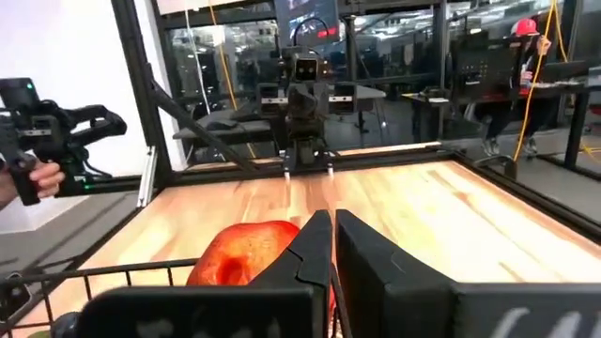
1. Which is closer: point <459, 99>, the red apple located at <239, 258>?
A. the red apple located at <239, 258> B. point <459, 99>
A
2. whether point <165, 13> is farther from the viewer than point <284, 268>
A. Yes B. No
A
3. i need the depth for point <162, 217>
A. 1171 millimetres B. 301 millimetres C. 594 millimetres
C
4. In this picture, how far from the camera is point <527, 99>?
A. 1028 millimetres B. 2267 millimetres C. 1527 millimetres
B
